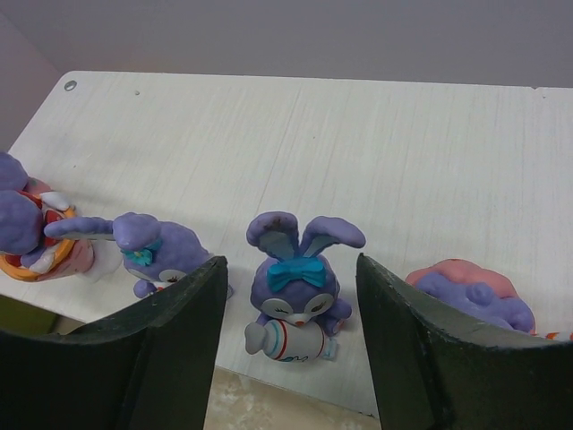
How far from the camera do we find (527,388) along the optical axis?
4.6cm

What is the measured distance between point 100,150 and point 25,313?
0.426m

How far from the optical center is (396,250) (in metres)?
0.183

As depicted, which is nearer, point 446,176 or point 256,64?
point 446,176

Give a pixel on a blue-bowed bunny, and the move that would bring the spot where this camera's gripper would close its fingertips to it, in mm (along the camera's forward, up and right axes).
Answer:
[300, 285], offset (-18, -6, 4)

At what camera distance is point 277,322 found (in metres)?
0.146

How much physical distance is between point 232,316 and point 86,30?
0.692 m

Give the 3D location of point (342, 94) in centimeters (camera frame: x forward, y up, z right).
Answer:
(23.8, 8.5, 3.3)

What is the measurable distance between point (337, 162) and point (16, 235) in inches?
6.67

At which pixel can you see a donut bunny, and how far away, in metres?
[476,296], 0.131 metres

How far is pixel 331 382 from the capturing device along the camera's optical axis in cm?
16.3

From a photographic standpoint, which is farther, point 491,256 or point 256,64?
point 256,64

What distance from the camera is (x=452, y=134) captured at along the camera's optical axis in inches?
8.12

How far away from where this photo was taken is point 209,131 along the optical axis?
0.823 feet

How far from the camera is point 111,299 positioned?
0.208m

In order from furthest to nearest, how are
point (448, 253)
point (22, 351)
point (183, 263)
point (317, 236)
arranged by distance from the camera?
point (448, 253), point (183, 263), point (317, 236), point (22, 351)

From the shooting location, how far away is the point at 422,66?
1.622 ft

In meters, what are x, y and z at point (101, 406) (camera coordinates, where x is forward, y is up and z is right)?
(0.058, -0.031, -0.032)

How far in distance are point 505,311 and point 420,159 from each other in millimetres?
106
